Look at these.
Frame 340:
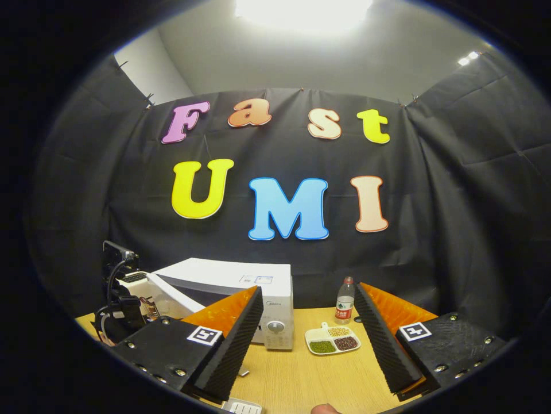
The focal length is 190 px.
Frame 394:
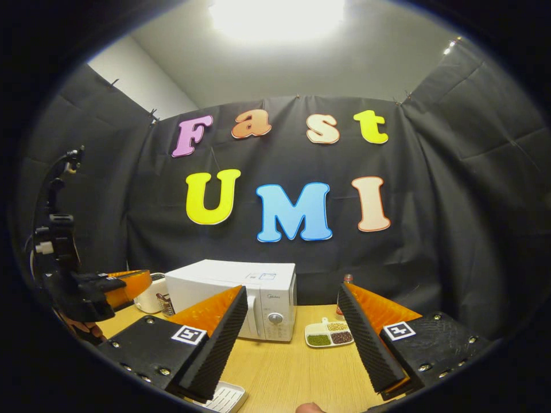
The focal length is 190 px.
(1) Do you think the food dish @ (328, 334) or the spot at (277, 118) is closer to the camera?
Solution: The food dish @ (328, 334).
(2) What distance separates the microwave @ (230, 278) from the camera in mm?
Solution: Approx. 514 mm.
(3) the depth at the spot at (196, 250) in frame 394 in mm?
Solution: Approx. 869 mm.
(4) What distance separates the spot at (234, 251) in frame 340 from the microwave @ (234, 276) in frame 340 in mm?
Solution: Approx. 248 mm.
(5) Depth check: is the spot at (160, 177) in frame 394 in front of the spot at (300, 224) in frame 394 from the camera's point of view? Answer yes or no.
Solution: No.
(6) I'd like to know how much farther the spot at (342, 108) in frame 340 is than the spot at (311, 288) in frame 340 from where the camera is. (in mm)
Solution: Approx. 150 mm.
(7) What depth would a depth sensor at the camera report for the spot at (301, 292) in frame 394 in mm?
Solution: Approx. 758 mm.
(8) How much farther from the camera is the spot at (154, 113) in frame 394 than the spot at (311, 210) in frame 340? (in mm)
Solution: 347 mm.
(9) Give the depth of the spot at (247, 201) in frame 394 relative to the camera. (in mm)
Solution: Approx. 880 mm.
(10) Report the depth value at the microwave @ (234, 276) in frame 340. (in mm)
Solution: Approx. 524 mm.
